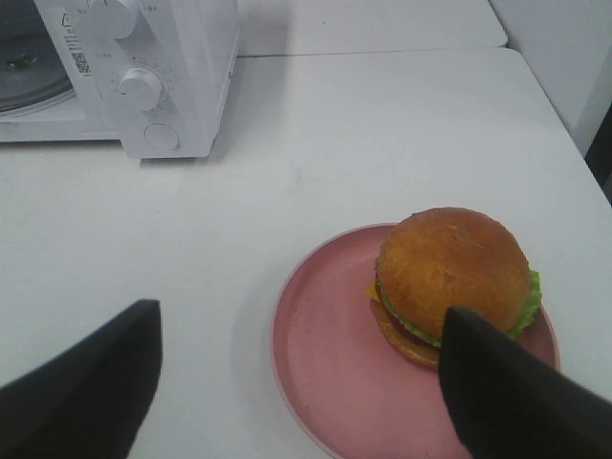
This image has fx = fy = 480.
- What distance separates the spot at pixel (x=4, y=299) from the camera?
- 0.430 metres.
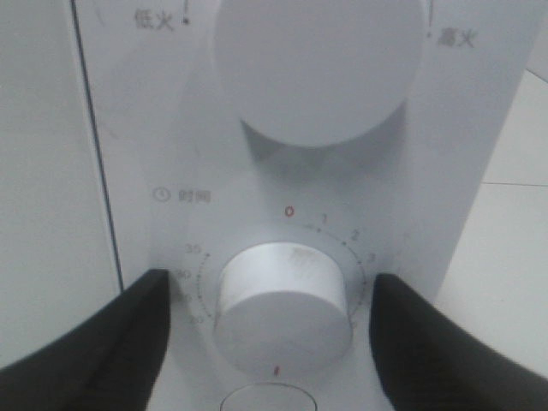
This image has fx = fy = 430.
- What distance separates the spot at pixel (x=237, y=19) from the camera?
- 0.069 metres.
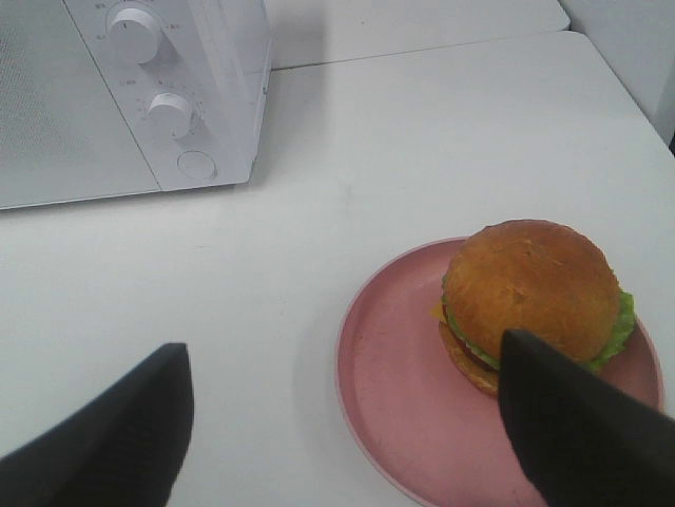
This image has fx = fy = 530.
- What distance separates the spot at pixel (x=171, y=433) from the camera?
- 0.116 metres.
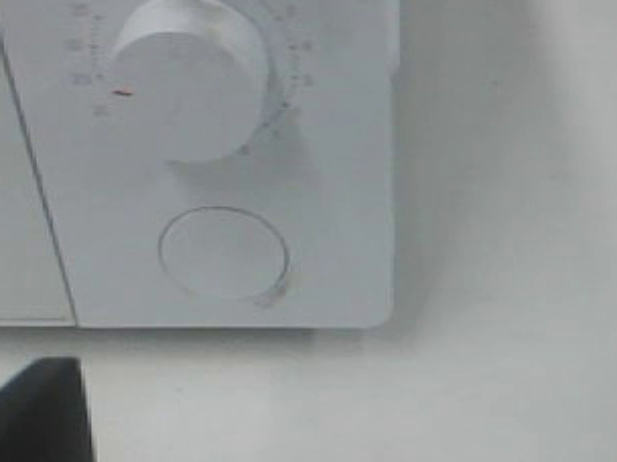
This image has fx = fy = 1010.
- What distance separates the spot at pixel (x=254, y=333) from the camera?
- 0.323 metres.
